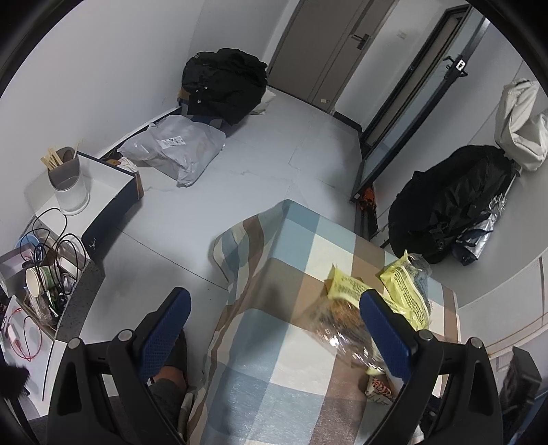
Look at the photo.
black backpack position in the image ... (451, 202)
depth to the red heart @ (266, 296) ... Not found
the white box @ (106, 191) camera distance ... 20 inches
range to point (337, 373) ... 7 inches
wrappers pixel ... (407, 291)
